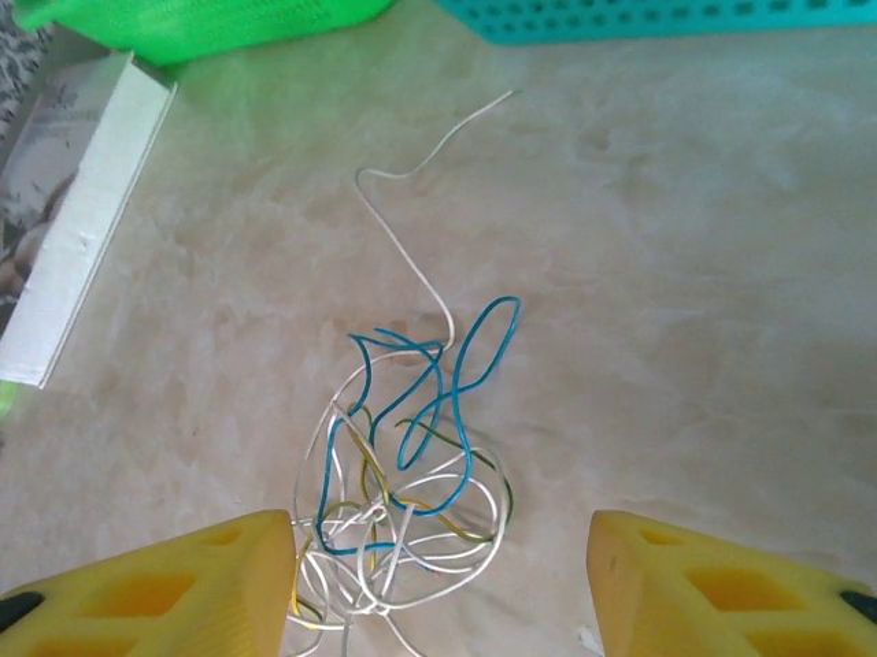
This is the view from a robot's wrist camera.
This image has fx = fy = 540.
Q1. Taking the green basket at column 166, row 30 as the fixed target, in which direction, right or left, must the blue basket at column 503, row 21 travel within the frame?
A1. Left

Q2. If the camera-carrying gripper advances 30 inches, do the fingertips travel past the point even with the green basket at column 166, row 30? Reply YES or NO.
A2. YES

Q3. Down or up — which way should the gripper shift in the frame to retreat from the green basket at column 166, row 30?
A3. Down

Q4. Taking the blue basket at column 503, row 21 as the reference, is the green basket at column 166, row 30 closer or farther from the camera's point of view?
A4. Farther

